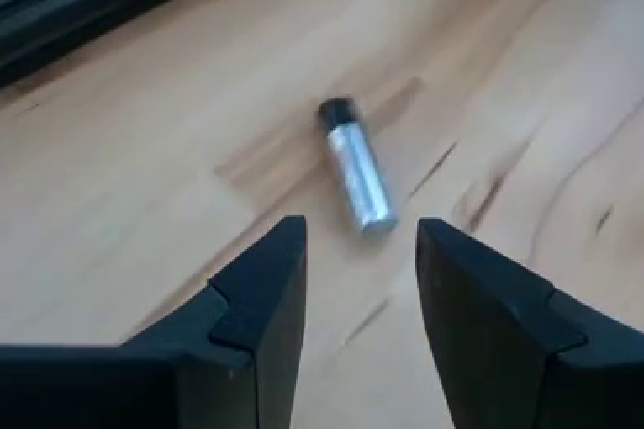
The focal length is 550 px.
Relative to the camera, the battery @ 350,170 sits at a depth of 17.2cm.
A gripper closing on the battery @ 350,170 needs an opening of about 1.3cm.
